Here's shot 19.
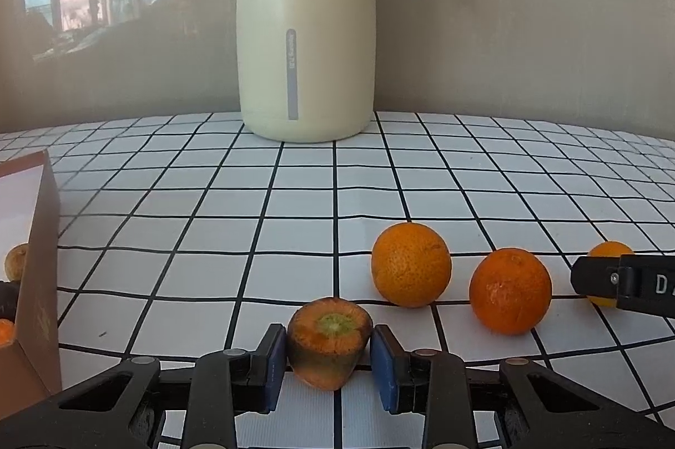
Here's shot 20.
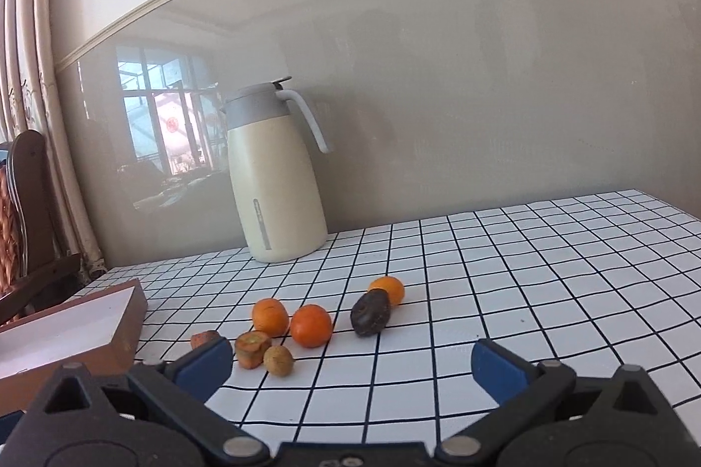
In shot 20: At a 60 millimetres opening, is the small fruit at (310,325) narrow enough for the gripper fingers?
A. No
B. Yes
B.
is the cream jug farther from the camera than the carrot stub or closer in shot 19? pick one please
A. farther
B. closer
A.
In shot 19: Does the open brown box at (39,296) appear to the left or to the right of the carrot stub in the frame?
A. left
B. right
A.
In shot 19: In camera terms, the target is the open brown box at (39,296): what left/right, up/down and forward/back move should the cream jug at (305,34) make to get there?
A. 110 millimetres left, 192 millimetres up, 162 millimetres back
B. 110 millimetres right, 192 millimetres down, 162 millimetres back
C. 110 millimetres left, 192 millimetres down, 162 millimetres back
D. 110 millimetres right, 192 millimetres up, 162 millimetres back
C.
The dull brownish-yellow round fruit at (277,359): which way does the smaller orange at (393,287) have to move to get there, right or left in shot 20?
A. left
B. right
A.
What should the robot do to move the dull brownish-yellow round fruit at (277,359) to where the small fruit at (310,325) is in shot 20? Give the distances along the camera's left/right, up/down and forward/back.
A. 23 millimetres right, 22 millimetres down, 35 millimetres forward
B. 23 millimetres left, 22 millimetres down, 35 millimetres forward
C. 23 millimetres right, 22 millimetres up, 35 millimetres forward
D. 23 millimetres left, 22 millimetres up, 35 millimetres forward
C.
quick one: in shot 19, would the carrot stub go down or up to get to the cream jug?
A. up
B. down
A.
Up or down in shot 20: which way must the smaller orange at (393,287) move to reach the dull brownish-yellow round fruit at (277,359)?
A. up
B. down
B.
